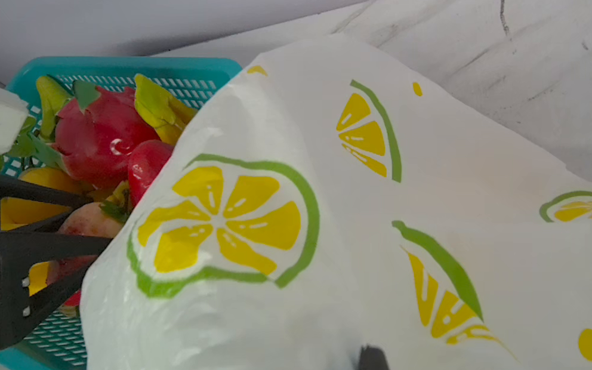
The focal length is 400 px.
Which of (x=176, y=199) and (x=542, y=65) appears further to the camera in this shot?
(x=542, y=65)

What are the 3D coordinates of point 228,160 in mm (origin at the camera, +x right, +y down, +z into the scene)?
(-22, -9, 143)

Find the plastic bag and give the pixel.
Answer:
(469, 228)

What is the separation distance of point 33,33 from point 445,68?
623 millimetres

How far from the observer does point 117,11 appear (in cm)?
58.7

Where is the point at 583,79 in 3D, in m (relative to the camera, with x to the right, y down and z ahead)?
(0.255, -0.087, 0.315)

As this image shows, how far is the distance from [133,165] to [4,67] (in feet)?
1.951

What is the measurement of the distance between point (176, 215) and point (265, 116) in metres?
0.055

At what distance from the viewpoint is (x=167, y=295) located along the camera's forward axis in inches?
4.19

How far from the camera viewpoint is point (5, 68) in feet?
2.462

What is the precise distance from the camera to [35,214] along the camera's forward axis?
1.158 feet

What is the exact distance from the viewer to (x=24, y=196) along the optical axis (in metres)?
0.325

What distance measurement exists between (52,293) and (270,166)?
223 millimetres

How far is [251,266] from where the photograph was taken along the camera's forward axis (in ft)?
0.363

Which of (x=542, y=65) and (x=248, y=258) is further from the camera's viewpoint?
(x=542, y=65)

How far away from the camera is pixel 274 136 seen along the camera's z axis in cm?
15.3

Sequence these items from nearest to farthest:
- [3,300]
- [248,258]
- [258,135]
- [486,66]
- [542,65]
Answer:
[248,258] → [258,135] → [3,300] → [542,65] → [486,66]

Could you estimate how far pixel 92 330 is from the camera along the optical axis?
12.3 centimetres
